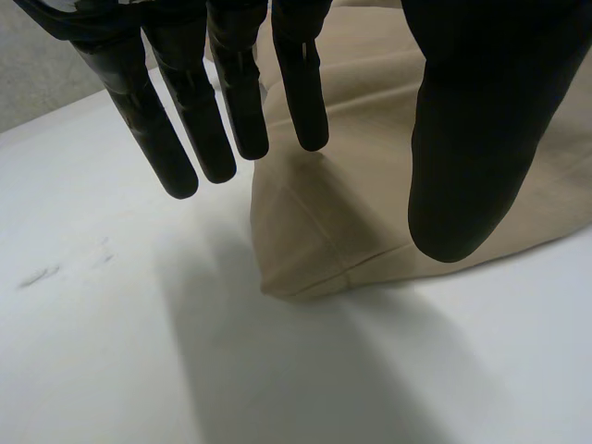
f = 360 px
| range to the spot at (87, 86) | 67.6 cm. |
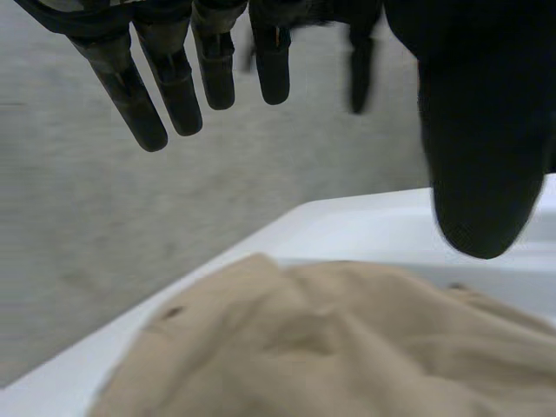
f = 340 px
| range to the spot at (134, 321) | 62.9 cm. |
